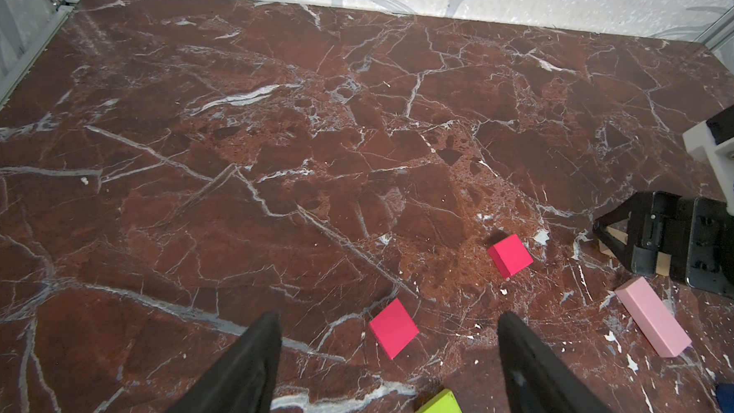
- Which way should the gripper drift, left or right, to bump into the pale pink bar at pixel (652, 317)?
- right
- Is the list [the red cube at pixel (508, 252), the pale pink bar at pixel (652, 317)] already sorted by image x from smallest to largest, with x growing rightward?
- yes
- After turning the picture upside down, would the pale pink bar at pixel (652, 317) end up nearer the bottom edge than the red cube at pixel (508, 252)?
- no
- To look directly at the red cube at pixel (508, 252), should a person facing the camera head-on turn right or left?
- left
